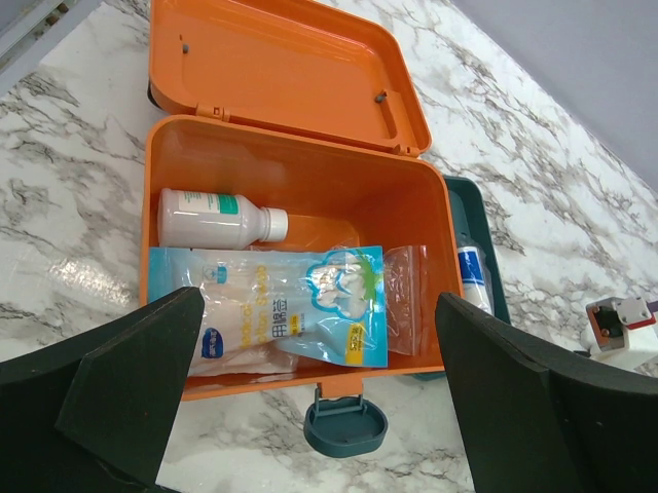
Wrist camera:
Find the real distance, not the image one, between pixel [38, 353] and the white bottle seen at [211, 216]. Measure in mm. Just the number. 224
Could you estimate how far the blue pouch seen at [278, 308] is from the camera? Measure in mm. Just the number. 289
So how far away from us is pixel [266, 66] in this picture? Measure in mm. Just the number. 325
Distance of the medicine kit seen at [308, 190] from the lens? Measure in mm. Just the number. 342
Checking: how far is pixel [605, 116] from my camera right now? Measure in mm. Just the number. 703
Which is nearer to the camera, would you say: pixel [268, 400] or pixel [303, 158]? pixel [303, 158]
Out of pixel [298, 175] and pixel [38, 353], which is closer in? pixel [38, 353]
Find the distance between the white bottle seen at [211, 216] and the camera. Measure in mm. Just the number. 303
